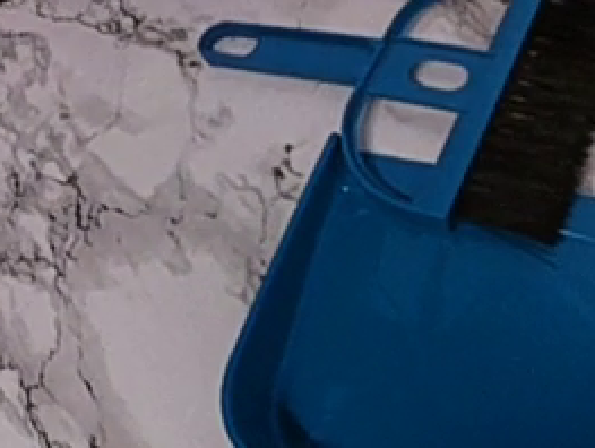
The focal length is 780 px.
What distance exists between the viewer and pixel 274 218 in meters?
0.26

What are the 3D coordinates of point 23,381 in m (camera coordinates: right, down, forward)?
(-0.100, 0.055, 0.267)

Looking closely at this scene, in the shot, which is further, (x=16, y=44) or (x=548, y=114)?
(x=16, y=44)

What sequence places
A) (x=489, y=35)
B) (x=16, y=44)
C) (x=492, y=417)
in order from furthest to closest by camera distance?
(x=16, y=44) → (x=489, y=35) → (x=492, y=417)

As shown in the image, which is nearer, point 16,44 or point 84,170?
point 84,170

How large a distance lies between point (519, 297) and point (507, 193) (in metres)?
0.03

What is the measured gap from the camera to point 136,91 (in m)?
0.31

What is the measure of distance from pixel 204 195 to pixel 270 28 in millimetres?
76

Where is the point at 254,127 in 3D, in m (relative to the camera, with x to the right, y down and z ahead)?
(-0.016, -0.035, 0.283)

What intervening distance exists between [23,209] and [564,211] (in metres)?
0.21

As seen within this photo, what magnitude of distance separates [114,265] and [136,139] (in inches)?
2.13

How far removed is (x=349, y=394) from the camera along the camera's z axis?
221 millimetres

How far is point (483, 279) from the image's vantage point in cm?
22.3

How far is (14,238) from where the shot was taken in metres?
0.30

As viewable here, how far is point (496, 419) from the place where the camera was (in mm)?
203

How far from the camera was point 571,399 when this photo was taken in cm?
19.8

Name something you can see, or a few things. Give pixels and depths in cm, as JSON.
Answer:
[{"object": "blue dustpan", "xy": [469, 374], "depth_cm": 21.2}]

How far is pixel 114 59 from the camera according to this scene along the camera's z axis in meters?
0.33
